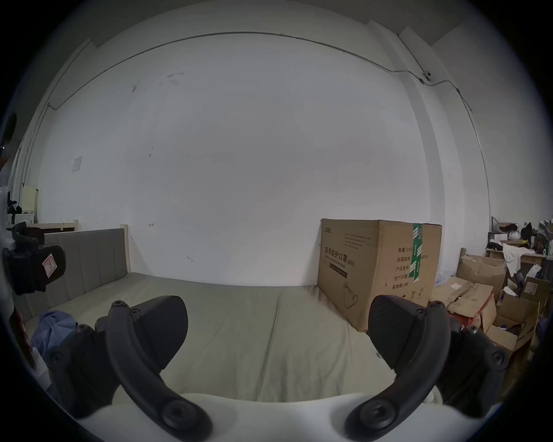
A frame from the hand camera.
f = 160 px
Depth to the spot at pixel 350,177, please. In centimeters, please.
I'd say 116.0 centimeters.
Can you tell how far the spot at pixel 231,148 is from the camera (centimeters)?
106.2 centimeters or so.
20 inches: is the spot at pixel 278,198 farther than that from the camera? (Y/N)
Y.
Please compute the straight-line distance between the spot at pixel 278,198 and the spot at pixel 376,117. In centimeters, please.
It comes to 128.6 centimeters.
